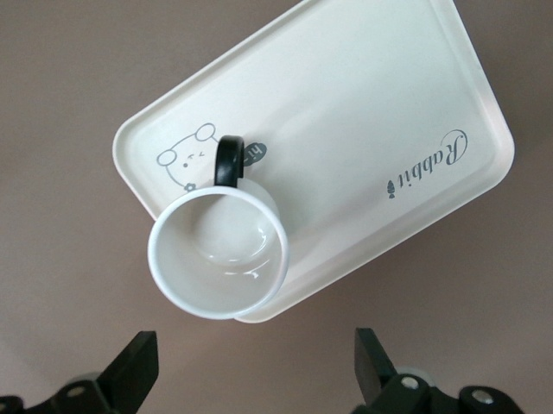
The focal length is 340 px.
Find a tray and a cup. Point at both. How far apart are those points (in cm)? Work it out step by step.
Tray: at (363, 129), depth ≈ 29.6 cm
Cup: at (218, 253), depth ≈ 31.4 cm
Gap across the image ≈ 17.3 cm
Depth gap = 31.4 − 29.6 = 1.8 cm
Distance = √(gap across the image² + depth gap²) = √(17.3² + 1.8²) = 17.4 cm
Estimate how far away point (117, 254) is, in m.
0.32
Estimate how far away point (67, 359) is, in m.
0.34
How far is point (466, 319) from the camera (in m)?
0.34
